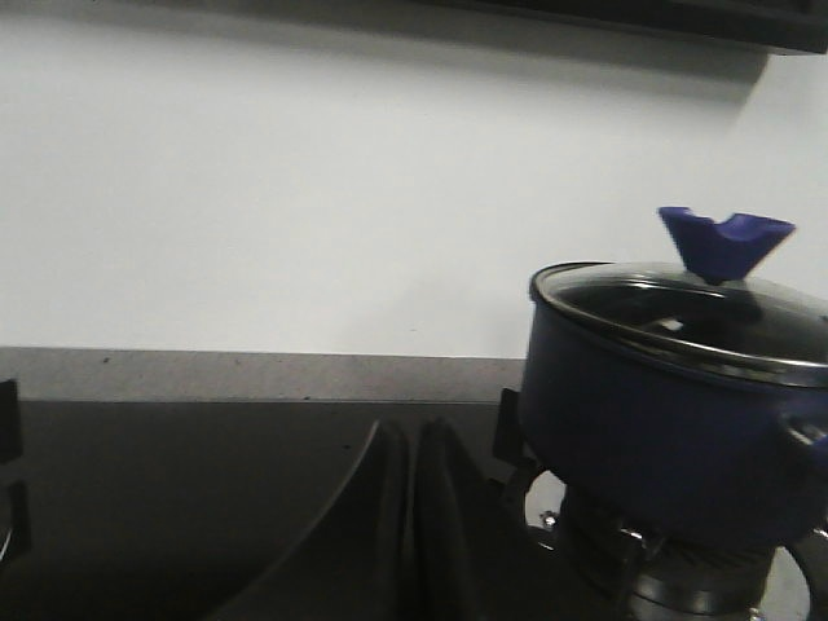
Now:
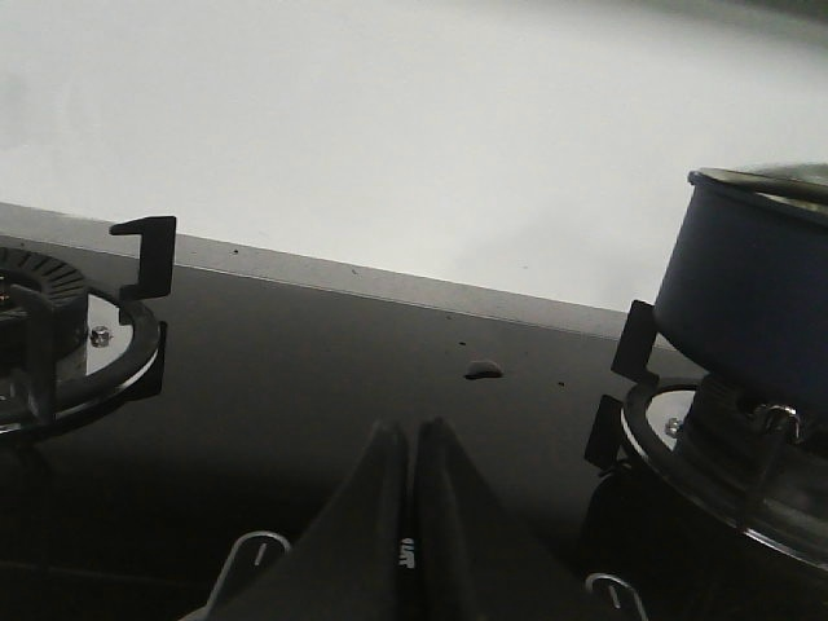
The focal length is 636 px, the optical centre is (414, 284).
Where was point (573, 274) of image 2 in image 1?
[460, 330]
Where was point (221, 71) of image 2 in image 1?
[62, 180]
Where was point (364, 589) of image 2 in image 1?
on the gripper
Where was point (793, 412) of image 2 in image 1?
[639, 536]
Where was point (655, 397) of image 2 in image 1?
[534, 481]
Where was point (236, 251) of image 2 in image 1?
[106, 360]
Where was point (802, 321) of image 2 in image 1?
[637, 449]
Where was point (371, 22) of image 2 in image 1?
[218, 114]
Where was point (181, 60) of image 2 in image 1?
[15, 173]
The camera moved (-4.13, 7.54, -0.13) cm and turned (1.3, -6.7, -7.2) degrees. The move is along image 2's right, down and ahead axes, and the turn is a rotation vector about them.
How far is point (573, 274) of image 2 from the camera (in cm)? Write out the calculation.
In image 1: (460, 330)
Lens distortion: small
Corrected for the turn = (460, 330) rotated by (-1.3, 6.7, 7.2) degrees = (529, 356)
Parallax in y = 356 - 274 = 82 px
Pixels from centre = 356 - 284 = 72 px
Depth = (focal length * move down - pixels from centre * move ahead) / parallax = (636 * 7.54 - 72 * (-0.13)) / 82 = (4795.44 - (-9.36)) / 82 = 4804.8 / 82 = 58.6 cm
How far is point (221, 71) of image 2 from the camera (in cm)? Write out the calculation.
In image 1: (62, 180)
Lens distortion: small
Corrected for the turn = (62, 180) rotated by (-1.3, 6.7, 7.2) degrees = (168, 164)
Parallax in y = 164 - 71 = 93 px
Pixels from centre = 164 - 284 = -120 px
Depth = (focal length * move down - pixels from centre * move ahead) / parallax = (636 * 7.54 - (-120) * (-0.13)) / 93 = (4795.44 - 15.6) / 93 = 4779.84 / 93 = 51.4 cm
